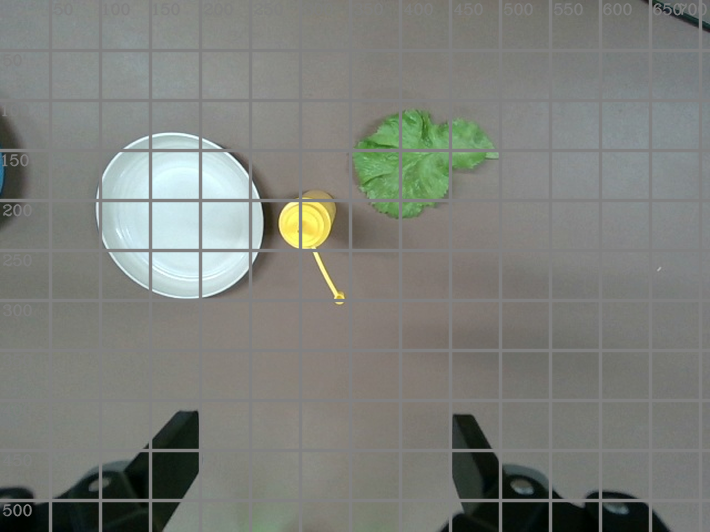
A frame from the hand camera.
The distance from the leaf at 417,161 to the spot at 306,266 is 7.4 inches.
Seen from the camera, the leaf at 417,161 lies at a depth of 20.0 inches.
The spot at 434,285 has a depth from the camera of 21.7 inches.
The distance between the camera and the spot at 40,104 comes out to 19.6 inches.
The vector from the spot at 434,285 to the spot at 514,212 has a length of 5.3 inches.
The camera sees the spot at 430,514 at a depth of 25.2 inches.
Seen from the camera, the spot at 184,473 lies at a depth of 5.4 inches.
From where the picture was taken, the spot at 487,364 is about 22.8 inches away.
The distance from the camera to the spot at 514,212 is 20.8 inches.
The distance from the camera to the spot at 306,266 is 21.5 inches.
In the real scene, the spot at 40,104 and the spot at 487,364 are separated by 25.2 inches, point to point.
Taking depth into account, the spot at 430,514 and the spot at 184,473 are 24.1 inches apart.
